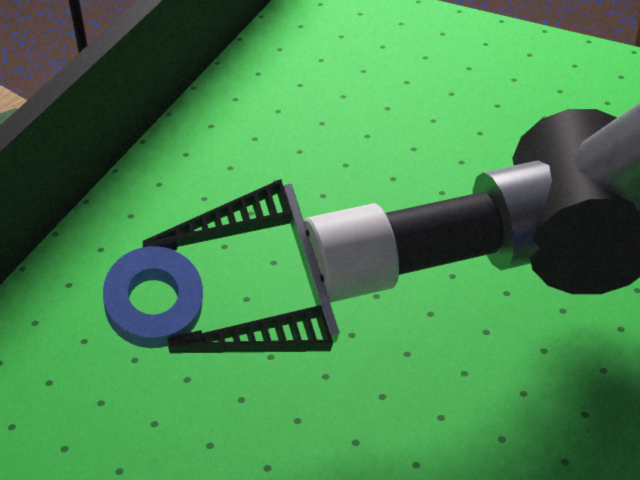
Quick one: depth of point x=489, y=287? A rough figure will do. Reply in plain English.
About 0.95 m from the camera.

Give the depth of point x=352, y=345 relative to the camera. A rough figure will do. Reply in plain English.
Its depth is about 0.91 m.

Compute the depth of point x=36, y=375 in camera coordinates. A rough figure will do. Reply in plain English.
Depth: 0.90 m.

From where this photo was taken, how far away is point x=278, y=154? A rough figure will do. Reply in plain English.
It's about 1.08 m away.

Camera distance of point x=417, y=262? A rough figure will do. Reply in plain English.
Close to 0.81 m.

Along the viewing direction, how far away is point x=161, y=378? A rough figure will do. Reply in plain English.
About 0.89 m from the camera.

is point x=46, y=362 further away than 2 m from cam
no

